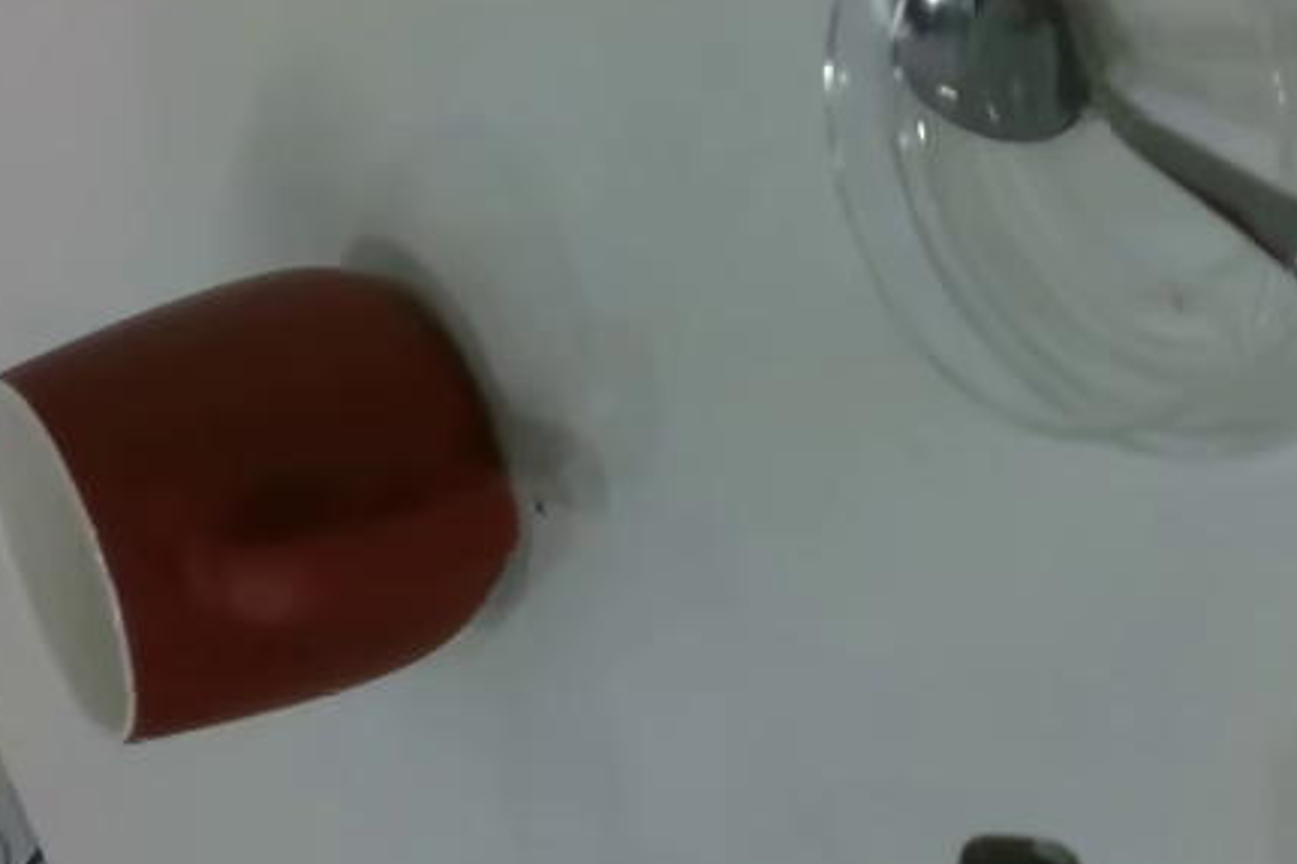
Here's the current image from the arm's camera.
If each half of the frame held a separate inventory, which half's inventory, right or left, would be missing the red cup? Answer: right
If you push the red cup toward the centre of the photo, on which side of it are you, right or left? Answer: left
